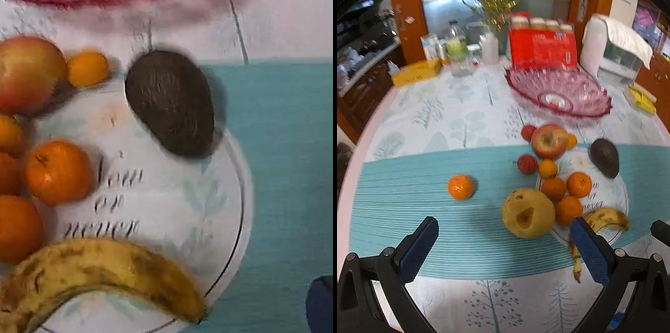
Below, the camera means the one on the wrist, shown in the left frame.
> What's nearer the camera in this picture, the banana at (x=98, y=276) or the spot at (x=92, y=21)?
banana at (x=98, y=276)
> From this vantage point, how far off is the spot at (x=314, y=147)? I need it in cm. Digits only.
26.9
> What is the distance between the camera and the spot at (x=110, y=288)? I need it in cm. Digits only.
22.0
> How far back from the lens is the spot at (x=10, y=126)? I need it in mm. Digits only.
272
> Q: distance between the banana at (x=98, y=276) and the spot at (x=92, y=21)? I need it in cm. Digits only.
24.8
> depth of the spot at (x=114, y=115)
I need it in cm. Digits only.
29.8
